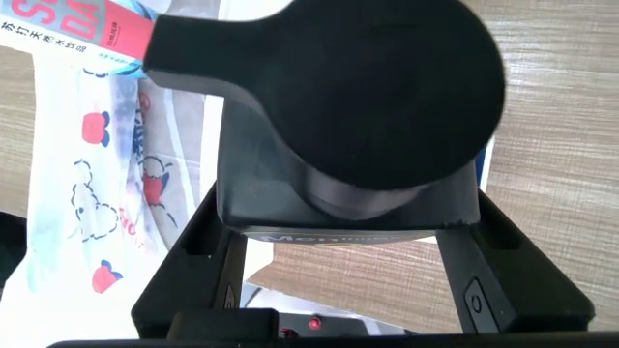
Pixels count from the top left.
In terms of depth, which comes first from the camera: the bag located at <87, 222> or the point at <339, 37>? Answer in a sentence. The point at <339, 37> sits closer.
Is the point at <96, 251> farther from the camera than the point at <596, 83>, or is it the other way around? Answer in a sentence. My answer is the point at <96, 251>.
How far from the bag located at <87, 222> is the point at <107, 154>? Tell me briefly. Best guess: 63 mm.
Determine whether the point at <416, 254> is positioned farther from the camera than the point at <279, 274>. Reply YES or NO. NO
